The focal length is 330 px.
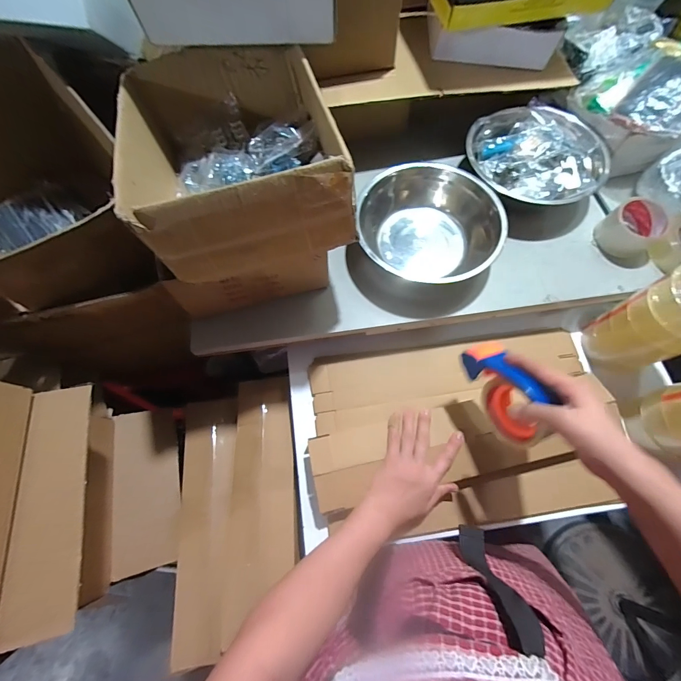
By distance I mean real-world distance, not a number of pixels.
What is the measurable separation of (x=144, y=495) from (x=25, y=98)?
0.722 meters

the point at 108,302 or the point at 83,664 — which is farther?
the point at 83,664

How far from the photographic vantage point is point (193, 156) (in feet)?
1.752

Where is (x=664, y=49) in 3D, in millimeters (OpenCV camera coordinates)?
(605, -543, 615)

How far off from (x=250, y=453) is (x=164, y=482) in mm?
225

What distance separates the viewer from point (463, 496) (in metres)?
0.535

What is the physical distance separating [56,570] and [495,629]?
0.496 m

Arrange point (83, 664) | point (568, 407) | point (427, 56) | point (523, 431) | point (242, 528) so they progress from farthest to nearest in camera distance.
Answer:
point (83, 664) → point (427, 56) → point (242, 528) → point (523, 431) → point (568, 407)

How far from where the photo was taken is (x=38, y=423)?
458mm

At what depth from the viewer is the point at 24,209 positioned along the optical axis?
61.2 cm

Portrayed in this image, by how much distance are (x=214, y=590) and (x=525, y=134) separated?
97.7cm

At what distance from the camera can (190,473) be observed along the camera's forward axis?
0.627 meters

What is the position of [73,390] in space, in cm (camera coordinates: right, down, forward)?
(-39.2, 7.3, 48.2)

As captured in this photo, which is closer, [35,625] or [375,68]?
[35,625]

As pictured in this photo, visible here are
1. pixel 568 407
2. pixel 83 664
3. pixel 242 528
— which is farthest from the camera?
pixel 83 664

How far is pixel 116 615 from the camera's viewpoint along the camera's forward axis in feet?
3.466

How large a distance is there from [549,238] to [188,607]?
90.1 centimetres

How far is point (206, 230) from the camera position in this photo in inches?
14.50

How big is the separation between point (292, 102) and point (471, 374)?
1.702 feet

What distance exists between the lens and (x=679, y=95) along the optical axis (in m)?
0.545

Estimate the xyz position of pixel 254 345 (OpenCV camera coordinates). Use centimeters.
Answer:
(-15.1, 0.9, 57.9)

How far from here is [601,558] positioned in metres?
1.031
